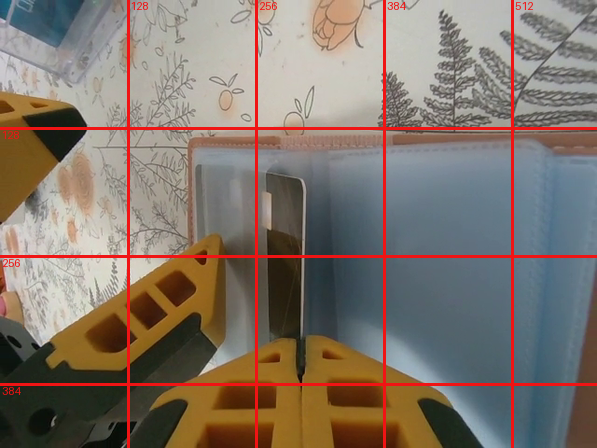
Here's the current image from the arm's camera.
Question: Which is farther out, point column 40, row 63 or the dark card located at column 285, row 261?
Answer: Point column 40, row 63

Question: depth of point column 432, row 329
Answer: Approximately 9.6 cm

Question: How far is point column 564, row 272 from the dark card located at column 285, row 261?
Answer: Approximately 7.1 cm

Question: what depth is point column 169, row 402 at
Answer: Approximately 6.2 cm

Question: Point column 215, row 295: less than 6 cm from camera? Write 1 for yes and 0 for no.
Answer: 0

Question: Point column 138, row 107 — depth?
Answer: Approximately 19.9 cm

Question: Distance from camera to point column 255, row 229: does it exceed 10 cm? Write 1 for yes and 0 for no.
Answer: 1

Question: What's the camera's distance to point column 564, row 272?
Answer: Approximately 7.4 cm

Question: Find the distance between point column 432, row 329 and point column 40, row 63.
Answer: Approximately 28.0 cm

